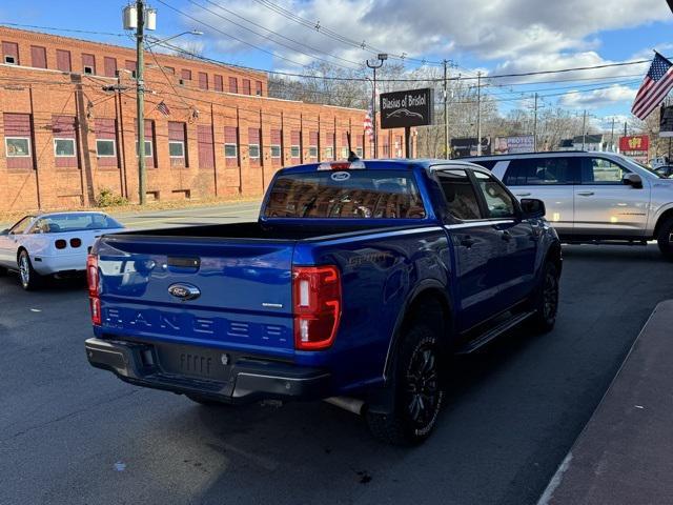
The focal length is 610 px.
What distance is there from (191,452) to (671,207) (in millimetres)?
10245

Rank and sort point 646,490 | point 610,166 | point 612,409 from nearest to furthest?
point 646,490 < point 612,409 < point 610,166

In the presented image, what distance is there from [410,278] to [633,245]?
10912mm

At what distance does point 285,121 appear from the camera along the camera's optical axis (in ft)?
157

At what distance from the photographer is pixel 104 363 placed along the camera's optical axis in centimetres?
388

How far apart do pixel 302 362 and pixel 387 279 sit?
0.74 metres

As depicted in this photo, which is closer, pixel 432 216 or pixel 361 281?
pixel 361 281

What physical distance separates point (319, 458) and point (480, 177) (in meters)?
2.98

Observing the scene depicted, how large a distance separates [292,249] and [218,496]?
4.80 feet

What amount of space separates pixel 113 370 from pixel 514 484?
8.32 feet

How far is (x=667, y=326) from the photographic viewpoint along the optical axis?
641 cm

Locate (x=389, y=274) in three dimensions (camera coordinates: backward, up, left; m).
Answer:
(-3.62, -0.13, -0.32)

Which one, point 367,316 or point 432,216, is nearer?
point 367,316

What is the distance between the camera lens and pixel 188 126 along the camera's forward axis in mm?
39406

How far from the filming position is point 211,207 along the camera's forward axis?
33.5 meters

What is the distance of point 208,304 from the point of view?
346 cm

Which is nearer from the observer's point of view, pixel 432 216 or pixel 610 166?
pixel 432 216

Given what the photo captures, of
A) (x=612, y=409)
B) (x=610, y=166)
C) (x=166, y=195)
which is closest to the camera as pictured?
(x=612, y=409)

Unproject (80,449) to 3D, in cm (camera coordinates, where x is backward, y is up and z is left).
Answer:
(-405, -131, 171)

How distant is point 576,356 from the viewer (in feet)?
19.3

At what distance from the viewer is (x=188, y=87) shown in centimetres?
3931

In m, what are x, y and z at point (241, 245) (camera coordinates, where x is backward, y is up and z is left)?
(-3.32, 0.04, 0.52)

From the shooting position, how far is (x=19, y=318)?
8.09 m
